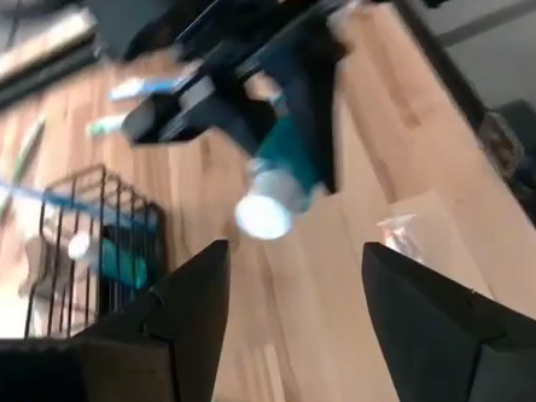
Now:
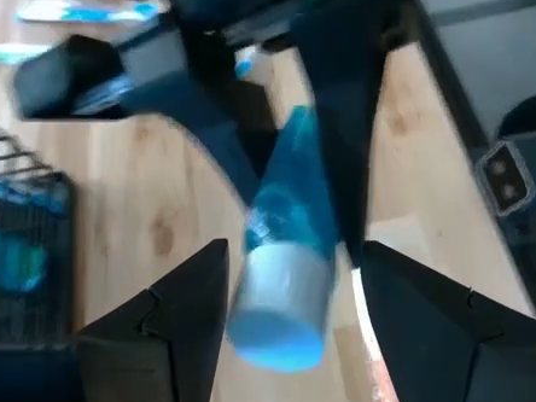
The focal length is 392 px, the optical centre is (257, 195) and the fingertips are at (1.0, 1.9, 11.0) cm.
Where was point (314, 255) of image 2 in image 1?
[292, 177]
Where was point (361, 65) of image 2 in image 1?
[298, 70]
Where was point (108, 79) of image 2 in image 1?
[176, 113]
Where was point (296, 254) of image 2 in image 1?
[280, 174]
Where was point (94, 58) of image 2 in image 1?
[165, 104]
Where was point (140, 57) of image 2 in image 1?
[190, 93]
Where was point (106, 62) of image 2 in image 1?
[173, 104]
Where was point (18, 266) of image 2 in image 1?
[130, 269]
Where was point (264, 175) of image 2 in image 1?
[262, 141]
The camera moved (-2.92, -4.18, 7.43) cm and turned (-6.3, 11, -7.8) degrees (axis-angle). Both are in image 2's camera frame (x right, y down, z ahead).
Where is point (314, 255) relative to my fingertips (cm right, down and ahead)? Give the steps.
Same point in image 1: (292, 177)
Lens distortion: small
Corrected for the turn = (292, 177) rotated by (6.3, -11, 7.8) degrees = (222, 133)
Parallax in y = 133 - 255 = -122 px
Pixels from centre = 133 - 195 = -62 px
Depth = (focal length * move down - pixels from centre * move ahead) / parallax = (392 * (-4.18) - (-62) * 7.43) / (-122) = (-1638.56 - (-460.66)) / (-122) = -1177.9 / (-122) = 9.7 cm
Right of the camera = (x - centre x) * depth / focal length = (314 - 257) * 9.7 / 392 = 1.4 cm
Down from the camera = (y - centre y) * depth / focal length = (255 - 195) * 9.7 / 392 = 1.5 cm
From the fingertips = (right, down, depth) - fingertips = (1.4, 1.5, 9.7) - (1.0, 1.9, 11.0) = (0.4, -0.4, -1.3) cm
Is that point where the fingertips would close? yes
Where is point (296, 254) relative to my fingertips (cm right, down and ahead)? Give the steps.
Same point in image 1: (280, 174)
Lens distortion: small
Corrected for the turn = (280, 174) rotated by (6.3, -11, 7.8) degrees = (210, 128)
Parallax in y = 128 - 254 = -126 px
Pixels from centre = 128 - 195 = -67 px
Depth = (focal length * move down - pixels from centre * move ahead) / parallax = (392 * (-4.18) - (-67) * 7.43) / (-126) = (-1638.56 - (-497.81)) / (-126) = -1140.75 / (-126) = 9.1 cm
Right of the camera = (x - centre x) * depth / focal length = (296 - 257) * 9.1 / 392 = 0.9 cm
Down from the camera = (y - centre y) * depth / focal length = (254 - 195) * 9.1 / 392 = 1.4 cm
From the fingertips = (right, down, depth) - fingertips = (0.9, 1.4, 9.1) - (1.0, 1.9, 11.0) = (-0.1, -0.5, -1.9) cm
Is that point where the fingertips would close? maybe
